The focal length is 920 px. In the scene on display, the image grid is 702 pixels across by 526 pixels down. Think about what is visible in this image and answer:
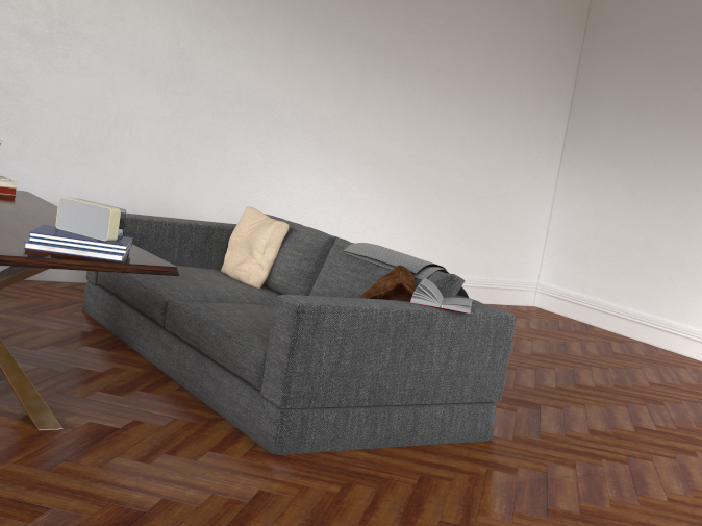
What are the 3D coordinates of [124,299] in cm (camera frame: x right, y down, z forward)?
(-130, 21, 539)

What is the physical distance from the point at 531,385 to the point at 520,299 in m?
3.58

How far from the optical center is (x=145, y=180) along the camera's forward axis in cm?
702

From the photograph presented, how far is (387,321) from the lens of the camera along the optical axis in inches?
159

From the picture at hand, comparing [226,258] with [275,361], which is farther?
[226,258]

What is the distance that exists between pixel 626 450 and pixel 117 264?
2.80 m

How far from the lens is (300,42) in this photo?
7495 millimetres

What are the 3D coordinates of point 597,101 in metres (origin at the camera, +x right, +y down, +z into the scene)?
(2.42, -1.58, 8.97)

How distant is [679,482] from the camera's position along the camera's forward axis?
4.32 m

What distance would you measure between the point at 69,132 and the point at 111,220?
344 cm

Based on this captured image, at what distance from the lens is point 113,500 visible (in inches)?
125

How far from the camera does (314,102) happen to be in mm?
7665

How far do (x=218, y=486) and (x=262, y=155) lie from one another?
443 cm

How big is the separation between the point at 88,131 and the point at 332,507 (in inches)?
166

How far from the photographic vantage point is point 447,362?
4272mm

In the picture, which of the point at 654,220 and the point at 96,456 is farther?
the point at 654,220

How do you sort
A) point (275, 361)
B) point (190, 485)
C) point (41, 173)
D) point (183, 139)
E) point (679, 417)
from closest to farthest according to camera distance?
point (190, 485) < point (275, 361) < point (679, 417) < point (41, 173) < point (183, 139)

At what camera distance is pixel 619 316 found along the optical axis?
336 inches

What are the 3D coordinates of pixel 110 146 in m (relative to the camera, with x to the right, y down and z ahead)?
(-1.75, -0.85, 6.83)

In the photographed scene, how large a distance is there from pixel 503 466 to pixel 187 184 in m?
3.93

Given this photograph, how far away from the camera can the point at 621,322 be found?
27.9ft

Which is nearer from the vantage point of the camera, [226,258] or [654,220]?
[226,258]

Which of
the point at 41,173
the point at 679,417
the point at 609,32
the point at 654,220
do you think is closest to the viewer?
the point at 679,417
